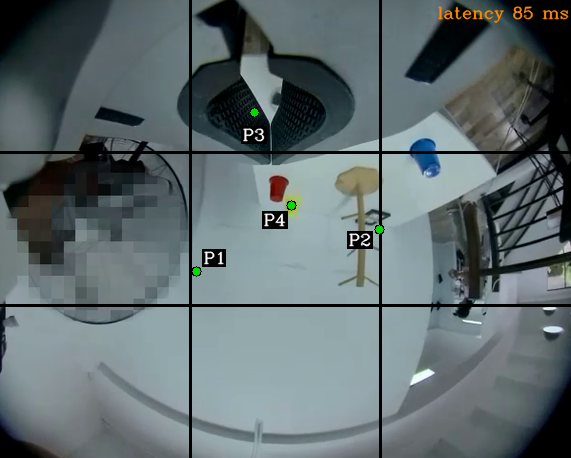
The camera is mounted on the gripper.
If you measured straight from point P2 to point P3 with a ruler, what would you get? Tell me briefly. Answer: It's about 89.3 cm.
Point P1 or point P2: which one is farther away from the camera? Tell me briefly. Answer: It would be point P2.
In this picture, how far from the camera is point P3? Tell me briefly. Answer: 8.4 cm from the camera.
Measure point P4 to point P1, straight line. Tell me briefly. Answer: I get 55.3 cm.
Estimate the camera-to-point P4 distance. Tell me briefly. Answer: The depth is 61.6 cm.
